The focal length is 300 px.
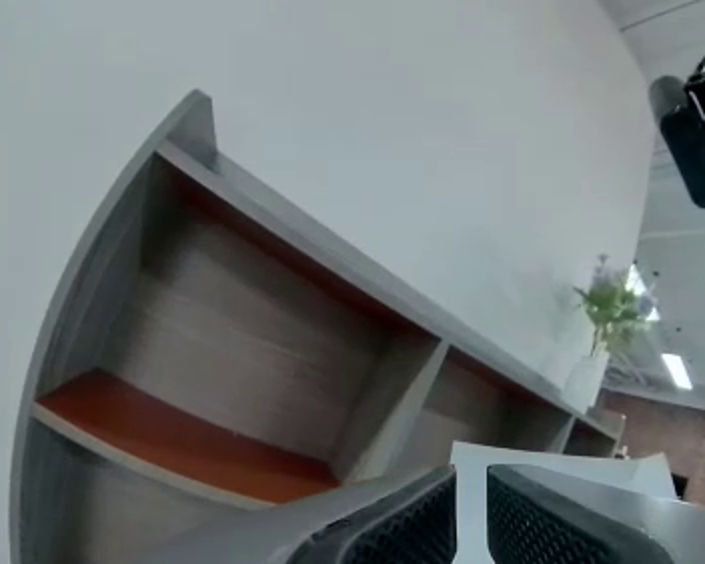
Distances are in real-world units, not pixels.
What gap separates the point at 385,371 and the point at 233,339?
0.183 metres

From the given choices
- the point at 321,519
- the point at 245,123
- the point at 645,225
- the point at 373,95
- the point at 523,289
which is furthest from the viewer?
the point at 645,225

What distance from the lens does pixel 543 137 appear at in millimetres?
546

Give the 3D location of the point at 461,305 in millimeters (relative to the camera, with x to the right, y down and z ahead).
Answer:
(172, 35, 463)

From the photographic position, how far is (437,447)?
43.5cm

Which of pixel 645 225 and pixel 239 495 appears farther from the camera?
pixel 645 225

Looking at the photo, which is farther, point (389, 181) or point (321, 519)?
point (389, 181)

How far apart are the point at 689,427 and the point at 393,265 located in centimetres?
544.6

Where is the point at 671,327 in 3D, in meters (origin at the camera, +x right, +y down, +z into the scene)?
(3.294, 0.397, 1.999)

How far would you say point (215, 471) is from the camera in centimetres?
24.8

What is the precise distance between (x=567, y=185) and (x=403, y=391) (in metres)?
0.616

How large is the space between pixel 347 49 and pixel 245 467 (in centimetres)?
54.5

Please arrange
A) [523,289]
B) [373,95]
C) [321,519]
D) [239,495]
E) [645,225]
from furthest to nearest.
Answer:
1. [645,225]
2. [523,289]
3. [373,95]
4. [239,495]
5. [321,519]

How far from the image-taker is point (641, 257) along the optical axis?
1.725 meters

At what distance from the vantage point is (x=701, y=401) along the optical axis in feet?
7.350

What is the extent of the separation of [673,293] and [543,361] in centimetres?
267.1

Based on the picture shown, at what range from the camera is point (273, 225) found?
251 mm

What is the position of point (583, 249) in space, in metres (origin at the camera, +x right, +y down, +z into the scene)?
(0.541, -0.097, 0.585)

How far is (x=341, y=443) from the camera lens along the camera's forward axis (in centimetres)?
36.8

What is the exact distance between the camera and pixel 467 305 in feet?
1.528

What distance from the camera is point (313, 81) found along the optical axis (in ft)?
1.307

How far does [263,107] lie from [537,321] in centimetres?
58.5

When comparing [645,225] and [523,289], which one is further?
[645,225]
